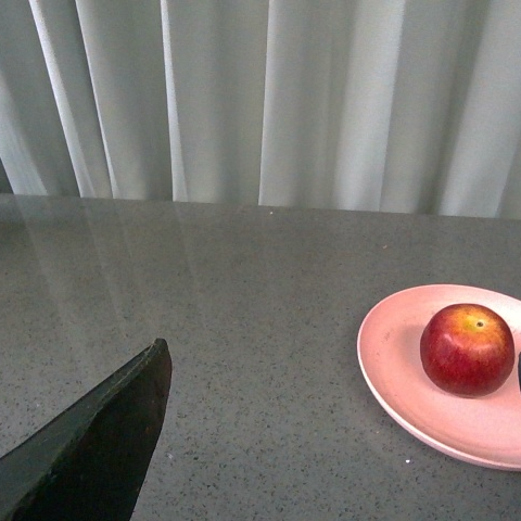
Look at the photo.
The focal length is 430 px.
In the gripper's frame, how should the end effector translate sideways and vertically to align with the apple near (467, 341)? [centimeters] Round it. 13 centimeters right and 16 centimeters down
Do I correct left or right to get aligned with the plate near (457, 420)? right
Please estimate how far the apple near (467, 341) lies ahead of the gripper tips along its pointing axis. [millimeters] 203 millimeters
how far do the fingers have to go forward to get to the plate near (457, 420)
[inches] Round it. 7 inches
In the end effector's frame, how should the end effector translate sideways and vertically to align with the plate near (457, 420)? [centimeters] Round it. 12 centimeters right and 23 centimeters down
